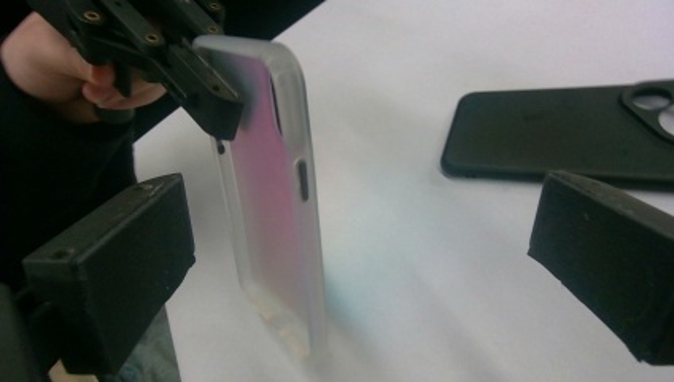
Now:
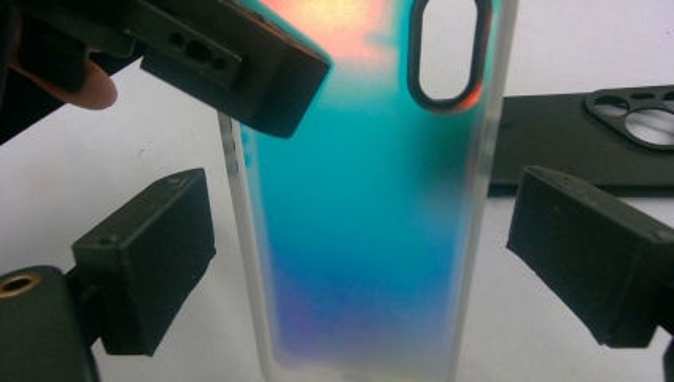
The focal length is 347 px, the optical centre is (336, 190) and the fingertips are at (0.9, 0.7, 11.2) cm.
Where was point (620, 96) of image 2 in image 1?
[665, 88]
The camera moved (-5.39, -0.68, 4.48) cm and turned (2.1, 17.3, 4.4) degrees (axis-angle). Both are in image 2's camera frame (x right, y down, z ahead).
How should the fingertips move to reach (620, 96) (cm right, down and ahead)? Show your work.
Match in image 1: (665, 88)
Lens distortion: small
With the camera's turn undone = (665, 88) rotated by (-2.1, -17.3, -4.4) degrees = (499, 103)
Disparity in x = 499 − 620 = -121 px
Pixels from centre = 499 − 336 = 163 px
Depth = (focal length × move right − pixels from centre × move ahead) ÷ disparity = (347 × (-5.39) − 163 × 4.48) ÷ (-121) = (-1870.33 − 730.24) ÷ (-121) = -2600.57 ÷ (-121) = 21.5 cm
Right of the camera ≈ 17.8 cm
Down from the camera ≈ -5.9 cm
Offset = (right, down, depth) − fingertips = (17.8, -5.9, 21.5) − (0.9, 0.7, 11.2) = (16.9, -6.6, 10.3) cm
Would closing now pinch that exact spot? no
